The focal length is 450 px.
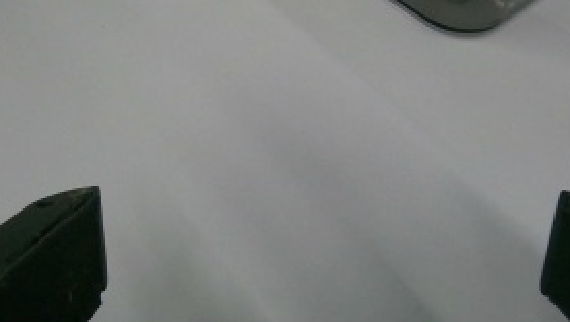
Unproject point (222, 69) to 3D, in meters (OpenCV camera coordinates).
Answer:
(-0.024, -0.035, 0.170)

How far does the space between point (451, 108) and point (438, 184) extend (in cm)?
3.3

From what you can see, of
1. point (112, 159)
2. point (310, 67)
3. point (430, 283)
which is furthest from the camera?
point (310, 67)

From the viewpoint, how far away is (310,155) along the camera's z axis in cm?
14.8

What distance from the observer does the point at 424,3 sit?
0.622ft

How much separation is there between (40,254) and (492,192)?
0.125 m

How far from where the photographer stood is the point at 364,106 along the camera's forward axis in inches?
6.28

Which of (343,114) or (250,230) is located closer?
(250,230)

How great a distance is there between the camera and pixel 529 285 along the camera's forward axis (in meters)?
0.124

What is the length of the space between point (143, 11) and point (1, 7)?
63mm

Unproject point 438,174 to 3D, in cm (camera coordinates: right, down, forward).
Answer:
(4.9, 0.4, 14.4)

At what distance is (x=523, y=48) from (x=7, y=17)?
0.211 m

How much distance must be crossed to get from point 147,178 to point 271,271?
0.050m

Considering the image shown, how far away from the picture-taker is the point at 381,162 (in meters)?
0.147

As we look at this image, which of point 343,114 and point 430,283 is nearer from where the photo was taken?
point 430,283

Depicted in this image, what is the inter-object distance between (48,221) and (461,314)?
0.103 meters

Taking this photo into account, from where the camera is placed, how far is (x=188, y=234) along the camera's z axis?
0.434ft

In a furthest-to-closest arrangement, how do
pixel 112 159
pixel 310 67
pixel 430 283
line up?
pixel 310 67 > pixel 112 159 > pixel 430 283

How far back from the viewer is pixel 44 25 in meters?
0.184

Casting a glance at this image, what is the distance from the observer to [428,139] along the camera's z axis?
0.152 metres

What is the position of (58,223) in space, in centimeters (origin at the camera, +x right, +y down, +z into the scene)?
(-3.7, 1.0, 7.3)

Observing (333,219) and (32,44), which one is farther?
(32,44)

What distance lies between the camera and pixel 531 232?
133 millimetres
